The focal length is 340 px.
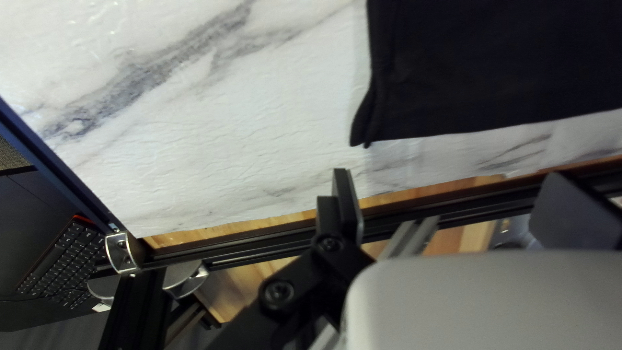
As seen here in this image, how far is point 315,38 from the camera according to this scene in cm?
16.7

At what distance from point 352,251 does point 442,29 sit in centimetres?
12.9

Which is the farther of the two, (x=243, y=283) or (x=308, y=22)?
(x=243, y=283)

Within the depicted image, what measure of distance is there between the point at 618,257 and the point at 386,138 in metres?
0.143

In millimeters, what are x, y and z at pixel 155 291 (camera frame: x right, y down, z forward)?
(-113, 89, 265)

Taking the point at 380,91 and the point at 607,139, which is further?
the point at 607,139

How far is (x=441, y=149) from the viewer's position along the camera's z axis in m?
0.227

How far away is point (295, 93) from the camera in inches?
7.41

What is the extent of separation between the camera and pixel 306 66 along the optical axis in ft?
0.582

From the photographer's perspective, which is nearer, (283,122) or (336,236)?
(336,236)

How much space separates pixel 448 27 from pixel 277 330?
0.160 m

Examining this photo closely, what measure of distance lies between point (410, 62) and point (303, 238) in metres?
0.155

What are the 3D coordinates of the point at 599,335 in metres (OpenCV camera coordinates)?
(0.054, 0.029, 0.062)

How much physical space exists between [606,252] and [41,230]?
673mm

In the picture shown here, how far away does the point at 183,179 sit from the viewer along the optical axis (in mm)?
227

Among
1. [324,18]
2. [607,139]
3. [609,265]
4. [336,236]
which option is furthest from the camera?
[607,139]

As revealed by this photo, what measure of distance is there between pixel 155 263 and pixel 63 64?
17.0 cm

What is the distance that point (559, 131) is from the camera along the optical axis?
22.4 cm

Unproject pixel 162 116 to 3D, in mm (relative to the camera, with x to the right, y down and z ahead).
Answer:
(-78, -34, 191)

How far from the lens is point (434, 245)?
12.70 inches

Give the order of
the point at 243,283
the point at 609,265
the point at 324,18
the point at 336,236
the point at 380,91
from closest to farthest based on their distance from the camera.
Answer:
the point at 609,265 → the point at 336,236 → the point at 324,18 → the point at 380,91 → the point at 243,283

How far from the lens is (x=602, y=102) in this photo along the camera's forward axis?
0.206 metres

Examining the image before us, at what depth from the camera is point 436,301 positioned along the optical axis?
69 millimetres
